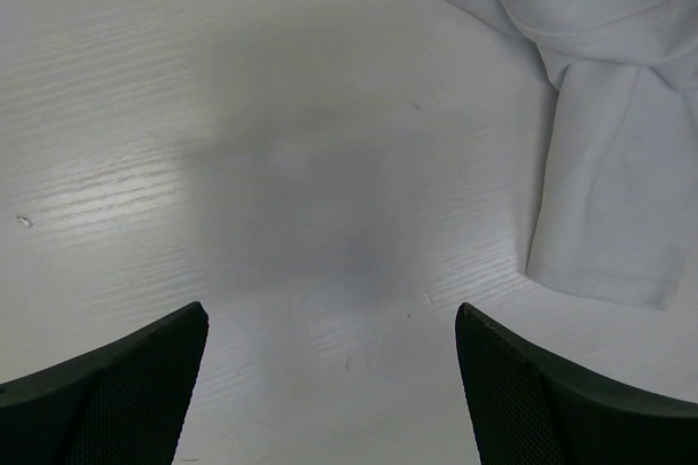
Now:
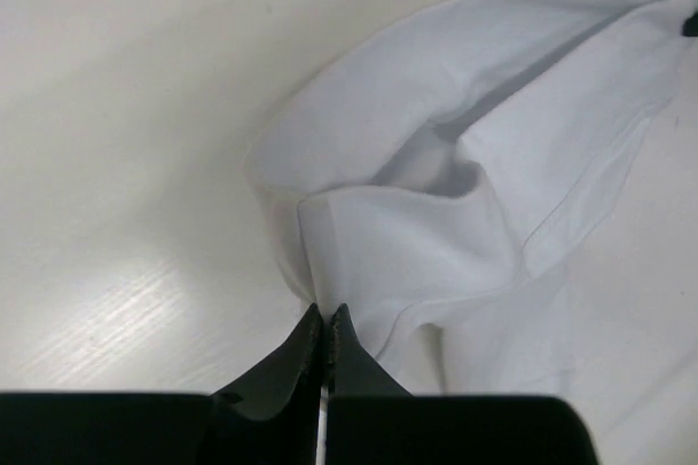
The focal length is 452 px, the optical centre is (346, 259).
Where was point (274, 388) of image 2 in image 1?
on the gripper
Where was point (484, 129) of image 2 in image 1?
out of view
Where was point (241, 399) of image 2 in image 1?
on the gripper
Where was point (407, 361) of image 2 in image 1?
[516, 220]
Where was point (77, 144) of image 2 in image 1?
out of view
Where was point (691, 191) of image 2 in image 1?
out of view
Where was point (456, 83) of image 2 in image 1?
out of view
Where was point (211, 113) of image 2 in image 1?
out of view
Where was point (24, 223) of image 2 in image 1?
out of view
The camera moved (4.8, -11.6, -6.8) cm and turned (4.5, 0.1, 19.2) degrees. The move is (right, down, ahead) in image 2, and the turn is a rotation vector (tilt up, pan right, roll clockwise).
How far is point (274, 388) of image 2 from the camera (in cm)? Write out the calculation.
Same point in image 1: it moves with the camera, so can't triangulate
Estimated depth ≈ 8.0 cm
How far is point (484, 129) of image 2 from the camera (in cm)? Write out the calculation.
Same point in image 1: out of view, so can't triangulate
Estimated depth ≈ 27.6 cm
